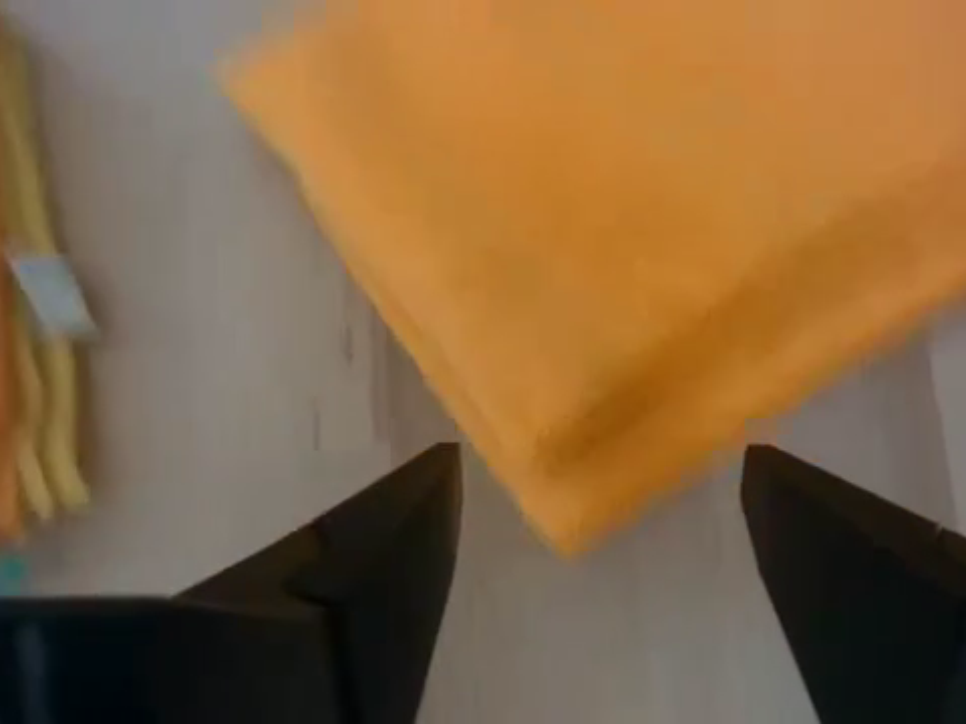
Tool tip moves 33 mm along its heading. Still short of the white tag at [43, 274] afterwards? Yes.
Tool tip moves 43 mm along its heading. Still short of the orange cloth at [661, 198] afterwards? Yes.
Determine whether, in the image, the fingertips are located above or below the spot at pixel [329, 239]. The fingertips appear below the spot at pixel [329, 239] in the image.
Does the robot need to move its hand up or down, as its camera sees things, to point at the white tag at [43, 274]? Up, in its own frame.
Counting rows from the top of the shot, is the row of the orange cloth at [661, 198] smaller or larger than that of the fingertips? The row number is smaller for the orange cloth at [661, 198].
